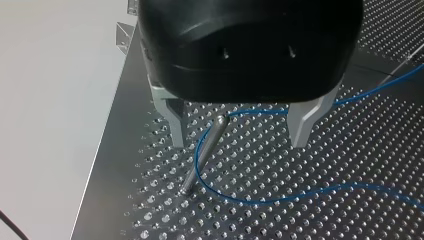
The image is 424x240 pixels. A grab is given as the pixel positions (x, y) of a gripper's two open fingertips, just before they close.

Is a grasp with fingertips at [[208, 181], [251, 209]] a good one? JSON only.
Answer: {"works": false, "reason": "finger_hits_object"}

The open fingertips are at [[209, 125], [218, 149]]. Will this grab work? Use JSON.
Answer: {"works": true}

